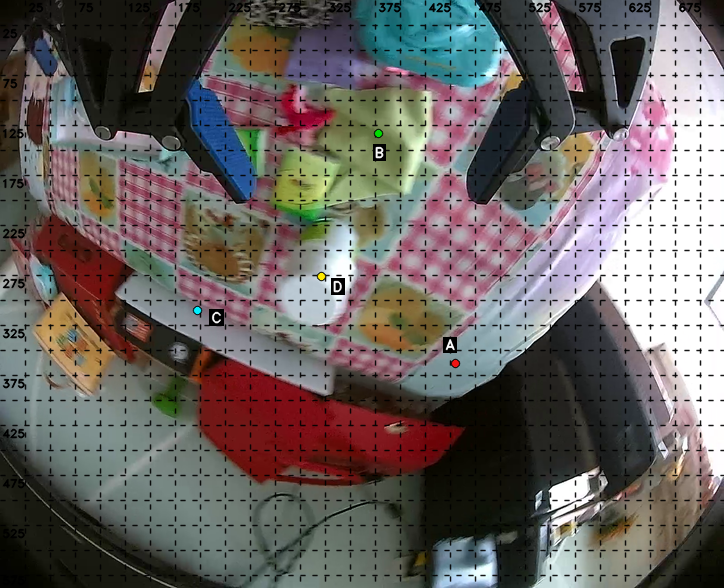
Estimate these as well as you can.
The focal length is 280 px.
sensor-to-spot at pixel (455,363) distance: 38.5cm
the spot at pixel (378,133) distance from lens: 20.3cm
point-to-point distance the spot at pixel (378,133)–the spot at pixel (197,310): 37.9cm
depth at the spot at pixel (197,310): 39.2cm
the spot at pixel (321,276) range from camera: 19.5cm
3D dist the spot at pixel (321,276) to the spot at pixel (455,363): 28.6cm
